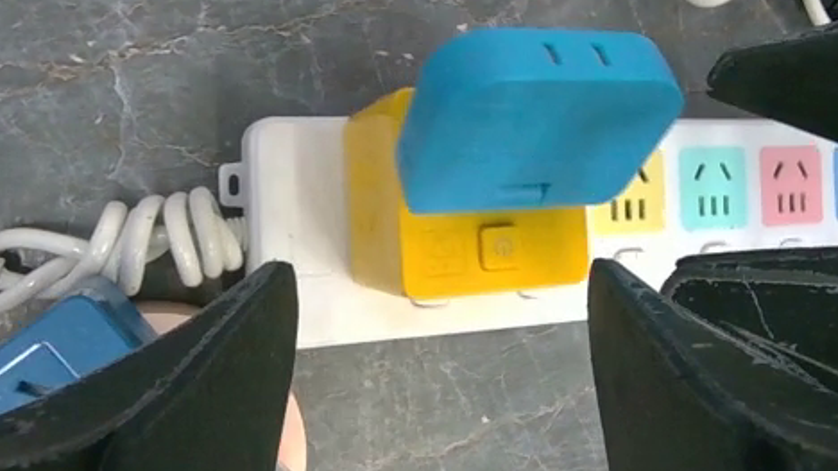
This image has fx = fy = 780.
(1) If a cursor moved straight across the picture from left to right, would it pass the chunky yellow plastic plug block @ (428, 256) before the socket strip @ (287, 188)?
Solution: No
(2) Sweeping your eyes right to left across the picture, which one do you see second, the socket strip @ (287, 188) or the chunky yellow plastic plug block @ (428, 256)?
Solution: The socket strip
